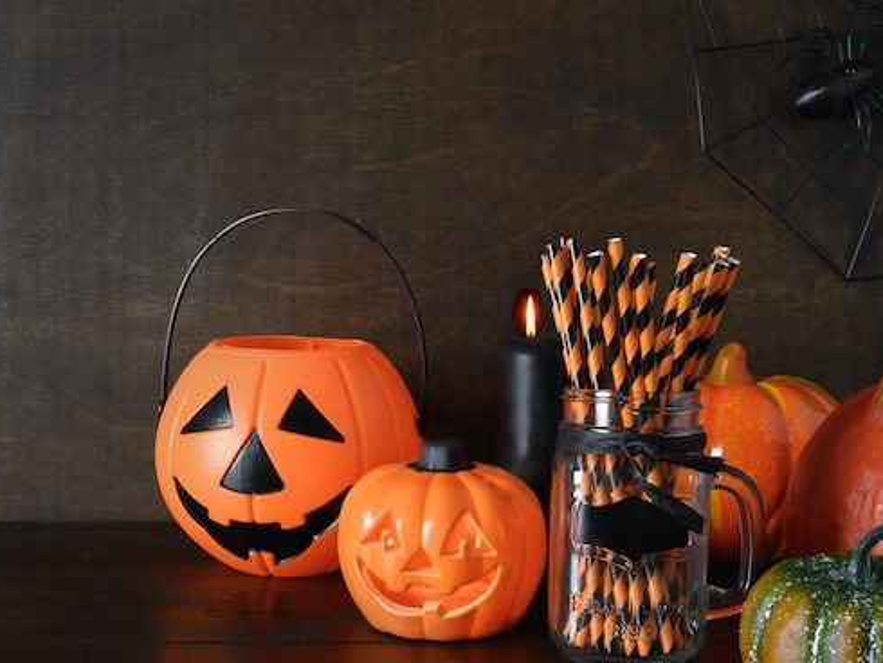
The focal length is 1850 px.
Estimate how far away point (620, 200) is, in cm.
118.9
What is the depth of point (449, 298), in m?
1.194
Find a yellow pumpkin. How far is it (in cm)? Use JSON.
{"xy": [755, 440], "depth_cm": 107.2}
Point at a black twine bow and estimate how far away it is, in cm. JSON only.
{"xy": [647, 462], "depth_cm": 92.9}
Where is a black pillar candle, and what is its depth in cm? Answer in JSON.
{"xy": [528, 400], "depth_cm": 108.0}
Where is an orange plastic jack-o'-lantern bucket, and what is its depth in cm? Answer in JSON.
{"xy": [278, 436], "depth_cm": 104.5}
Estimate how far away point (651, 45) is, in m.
1.180
